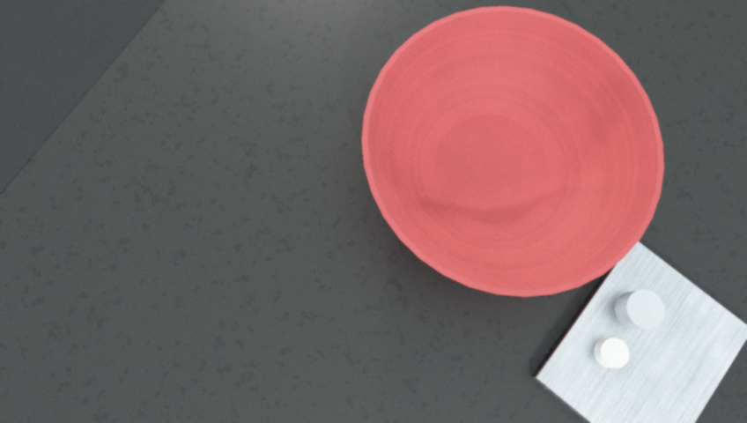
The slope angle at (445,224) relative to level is 36 degrees.
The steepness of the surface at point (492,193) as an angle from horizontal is 0 degrees.
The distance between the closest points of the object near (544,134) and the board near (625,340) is 1.1 inches.
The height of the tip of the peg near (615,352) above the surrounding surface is 0.3 inches.
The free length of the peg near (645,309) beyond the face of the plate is 0.5 inches.
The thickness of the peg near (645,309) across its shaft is 0.8 inches.
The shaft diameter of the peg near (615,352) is 0.6 inches.
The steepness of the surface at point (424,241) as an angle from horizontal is 58 degrees.
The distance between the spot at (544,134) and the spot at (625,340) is 5.2 inches.
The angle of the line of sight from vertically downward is 13 degrees.
